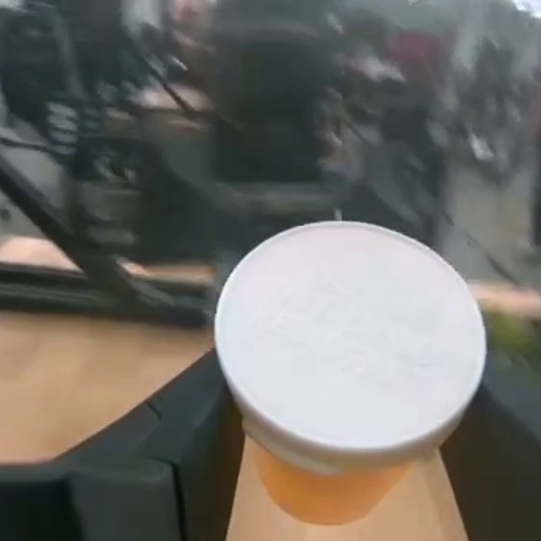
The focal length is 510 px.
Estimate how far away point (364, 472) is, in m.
0.082
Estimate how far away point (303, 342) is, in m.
0.082
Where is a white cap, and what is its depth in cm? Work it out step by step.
Position in the image: (352, 336)
Opposite edges: (222, 363), (482, 323)
Size in pixels = sqrt((482 - 222)^2 + (363 - 323)^2) = 263 px
Real size ≈ 4.3 cm
Depth = focal length * real size / size in pixels = 510 * 4.3 / 263 = 8.3 cm
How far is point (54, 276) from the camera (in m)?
0.531
